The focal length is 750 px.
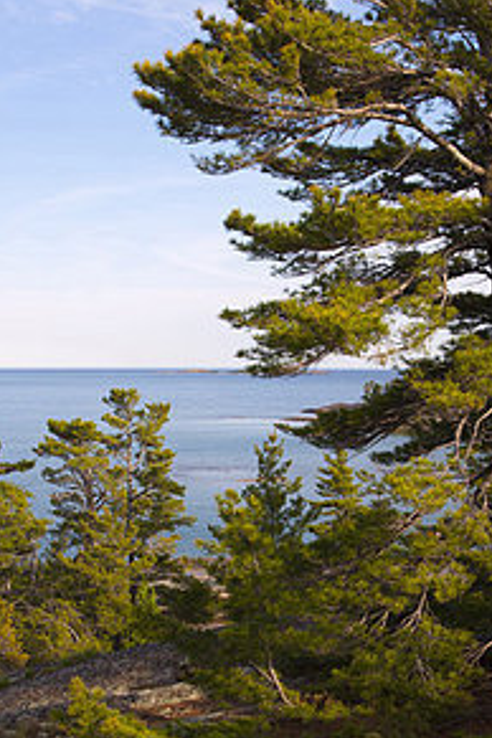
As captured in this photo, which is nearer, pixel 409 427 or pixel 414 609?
pixel 414 609

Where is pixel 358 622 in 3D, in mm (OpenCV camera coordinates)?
(1760, 3959, 11204)

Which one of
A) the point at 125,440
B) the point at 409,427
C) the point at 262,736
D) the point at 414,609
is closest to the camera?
the point at 262,736

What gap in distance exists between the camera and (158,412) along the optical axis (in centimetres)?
3450

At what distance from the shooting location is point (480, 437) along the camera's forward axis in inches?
535

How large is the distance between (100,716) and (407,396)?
7.74 meters

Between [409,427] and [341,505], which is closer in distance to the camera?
[341,505]

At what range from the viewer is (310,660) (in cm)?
1353

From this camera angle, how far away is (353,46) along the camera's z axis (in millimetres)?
12253

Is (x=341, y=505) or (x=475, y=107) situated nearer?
(x=341, y=505)

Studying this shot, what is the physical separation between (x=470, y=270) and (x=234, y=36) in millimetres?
6377

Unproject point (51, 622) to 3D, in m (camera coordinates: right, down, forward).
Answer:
(-8.57, 11.22, 32.22)

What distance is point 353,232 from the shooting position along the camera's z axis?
475 inches

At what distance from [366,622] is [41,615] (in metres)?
24.7

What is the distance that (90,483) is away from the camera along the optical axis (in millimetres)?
34657

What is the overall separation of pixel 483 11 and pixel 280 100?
133 inches

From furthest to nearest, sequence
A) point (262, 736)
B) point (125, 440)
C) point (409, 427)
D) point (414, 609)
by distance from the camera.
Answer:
1. point (125, 440)
2. point (409, 427)
3. point (414, 609)
4. point (262, 736)

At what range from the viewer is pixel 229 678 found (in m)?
10.1

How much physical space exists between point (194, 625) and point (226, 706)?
10.7 feet

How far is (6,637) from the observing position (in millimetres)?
30265

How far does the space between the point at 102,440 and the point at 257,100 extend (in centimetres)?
2406

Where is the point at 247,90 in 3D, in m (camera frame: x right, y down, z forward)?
(0.04, -4.14, 12.25)

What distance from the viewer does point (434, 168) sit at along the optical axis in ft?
50.6
